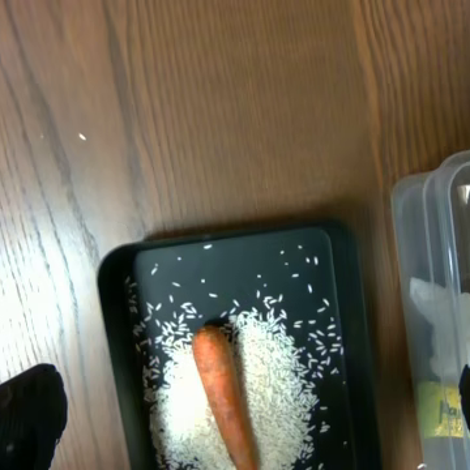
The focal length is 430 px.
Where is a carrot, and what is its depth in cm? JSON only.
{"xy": [212, 350], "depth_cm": 31.9}
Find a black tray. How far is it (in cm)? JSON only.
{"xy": [212, 263], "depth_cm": 33.7}
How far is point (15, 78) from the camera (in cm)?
31.2
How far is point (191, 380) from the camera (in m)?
0.343
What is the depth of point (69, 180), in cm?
32.2
